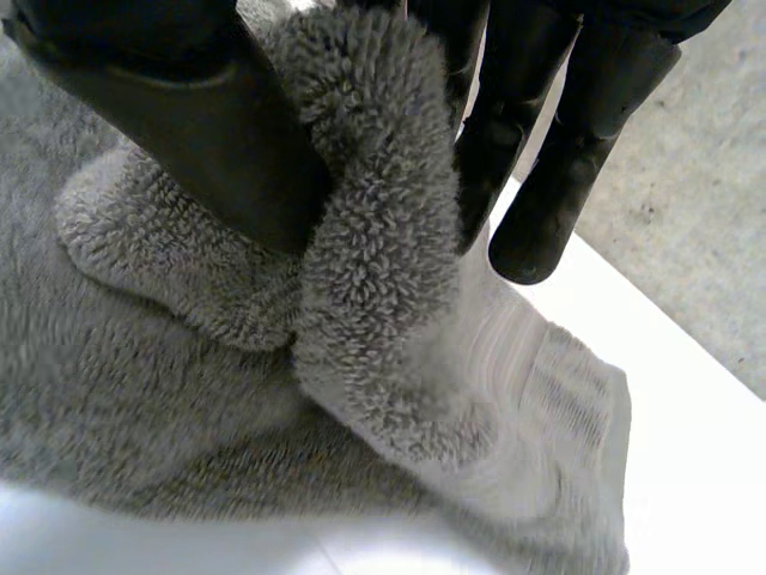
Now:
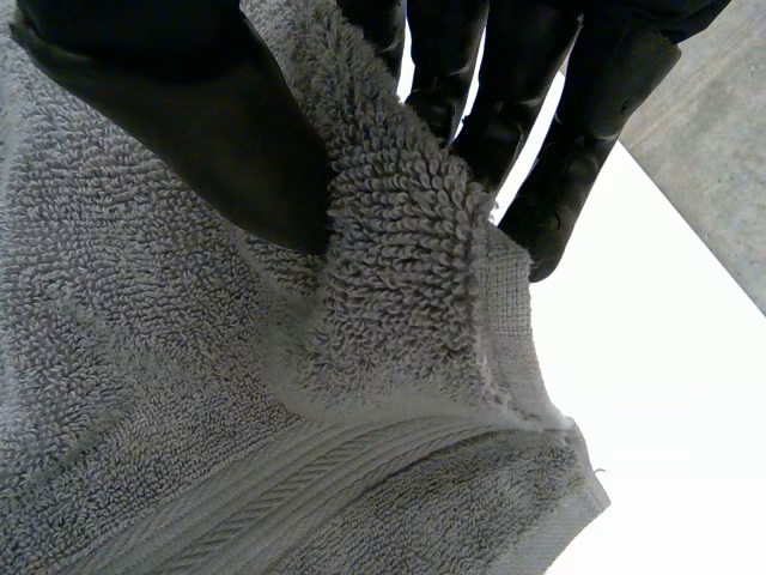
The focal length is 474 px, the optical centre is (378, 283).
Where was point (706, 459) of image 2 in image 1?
[637, 442]
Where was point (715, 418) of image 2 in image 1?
[631, 398]
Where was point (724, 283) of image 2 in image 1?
[598, 263]
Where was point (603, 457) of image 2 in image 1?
hidden
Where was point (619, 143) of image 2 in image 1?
hidden
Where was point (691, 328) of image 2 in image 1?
[586, 313]
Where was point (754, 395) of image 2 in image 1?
[653, 365]
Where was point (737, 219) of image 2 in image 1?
[595, 202]
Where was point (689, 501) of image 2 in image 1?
[637, 492]
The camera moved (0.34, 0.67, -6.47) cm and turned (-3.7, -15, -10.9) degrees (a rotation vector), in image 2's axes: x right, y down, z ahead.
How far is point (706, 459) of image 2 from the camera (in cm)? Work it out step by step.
In image 1: (637, 442)
Lens distortion: small
Corrected for the turn = (637, 442) rotated by (3.7, 15, 10.9) degrees = (777, 503)
Shift in x = 777 - 706 = 71 px
Pixels from centre = 777 - 378 = 399 px
Depth = (focal length * move right - pixels from centre * move ahead) / shift = (474 * 0.34 - 399 * (-6.47)) / 71 = (161.16 - (-2581.53)) / 71 = 2742.69 / 71 = 38.6 cm
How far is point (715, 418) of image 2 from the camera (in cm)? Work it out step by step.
In image 1: (631, 398)
Lens distortion: small
Corrected for the turn = (631, 398) rotated by (3.7, 15, 10.9) degrees = (782, 452)
Shift in x = 782 - 715 = 67 px
Pixels from centre = 782 - 378 = 404 px
Depth = (focal length * move right - pixels from centre * move ahead) / shift = (474 * 0.34 - 404 * (-6.47)) / 67 = (161.16 - (-2613.88)) / 67 = 2775.04 / 67 = 41.4 cm
